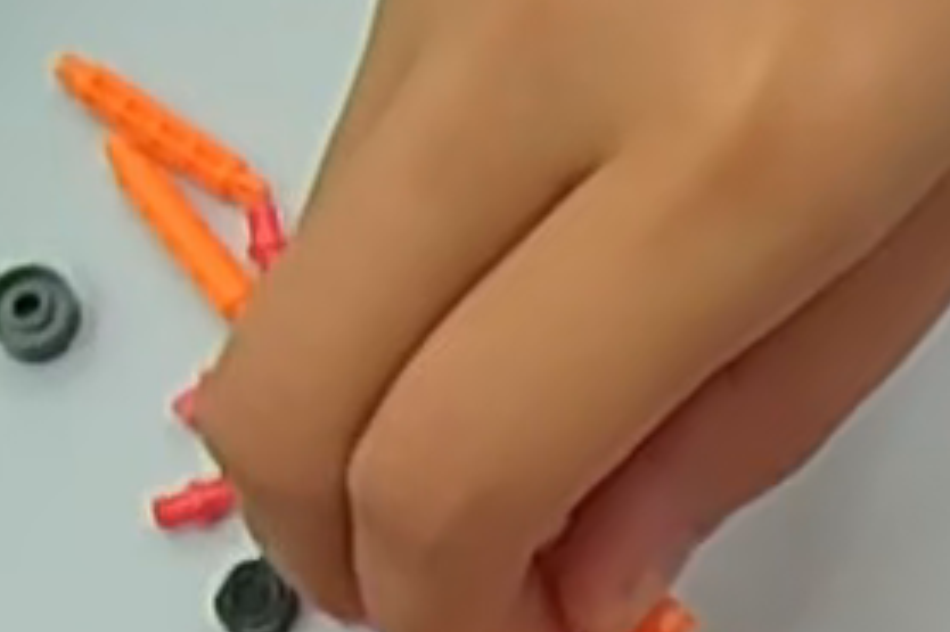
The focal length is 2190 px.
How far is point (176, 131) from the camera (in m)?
0.308
